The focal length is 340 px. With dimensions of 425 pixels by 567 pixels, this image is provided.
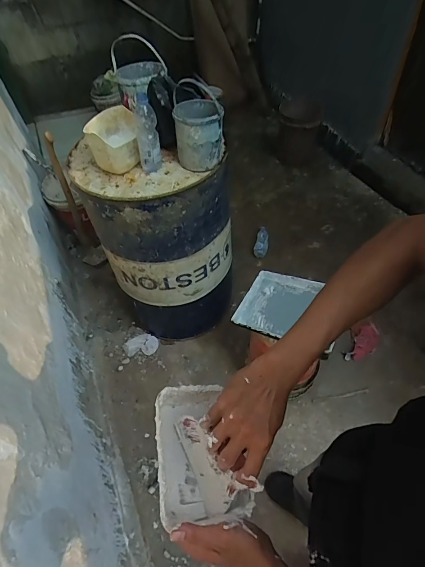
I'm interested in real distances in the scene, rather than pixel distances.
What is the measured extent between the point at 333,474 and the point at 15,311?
949 mm

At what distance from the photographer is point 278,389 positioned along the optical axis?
386 millimetres

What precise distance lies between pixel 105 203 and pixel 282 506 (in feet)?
4.338

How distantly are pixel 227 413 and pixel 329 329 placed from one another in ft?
0.510

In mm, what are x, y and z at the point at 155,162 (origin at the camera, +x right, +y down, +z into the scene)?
(-195, -409, 1146)

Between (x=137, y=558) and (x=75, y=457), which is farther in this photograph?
(x=137, y=558)

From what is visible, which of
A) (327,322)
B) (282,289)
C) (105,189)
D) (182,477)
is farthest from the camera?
(282,289)

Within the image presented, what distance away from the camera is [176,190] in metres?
1.086

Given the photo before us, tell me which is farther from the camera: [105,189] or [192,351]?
[192,351]

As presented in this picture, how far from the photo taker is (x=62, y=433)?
0.977 metres

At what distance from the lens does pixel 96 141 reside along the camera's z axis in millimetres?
1069

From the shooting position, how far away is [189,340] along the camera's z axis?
1.804m

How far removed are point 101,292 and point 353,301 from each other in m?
1.930

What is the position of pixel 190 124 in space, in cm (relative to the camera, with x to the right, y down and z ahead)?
(-6.9, -49.1, 104.1)

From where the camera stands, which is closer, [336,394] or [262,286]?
[262,286]

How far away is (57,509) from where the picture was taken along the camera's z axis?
0.782 m

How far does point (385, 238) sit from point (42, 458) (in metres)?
0.866

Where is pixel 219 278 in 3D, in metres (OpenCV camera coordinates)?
(0.033, -0.024, 1.591)

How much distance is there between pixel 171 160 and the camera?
3.921 feet

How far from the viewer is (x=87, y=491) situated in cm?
99.9

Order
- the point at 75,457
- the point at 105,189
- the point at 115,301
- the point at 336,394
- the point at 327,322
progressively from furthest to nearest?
the point at 115,301
the point at 336,394
the point at 105,189
the point at 75,457
the point at 327,322

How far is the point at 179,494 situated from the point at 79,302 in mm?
1837

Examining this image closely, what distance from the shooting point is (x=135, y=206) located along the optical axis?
3.599 feet
